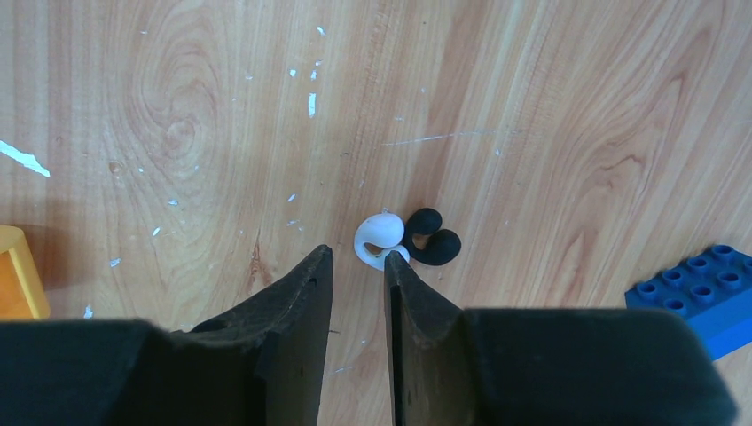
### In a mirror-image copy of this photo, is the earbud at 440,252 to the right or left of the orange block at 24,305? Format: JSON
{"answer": "left"}

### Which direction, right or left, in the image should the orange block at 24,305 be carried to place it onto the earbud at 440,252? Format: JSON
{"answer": "right"}

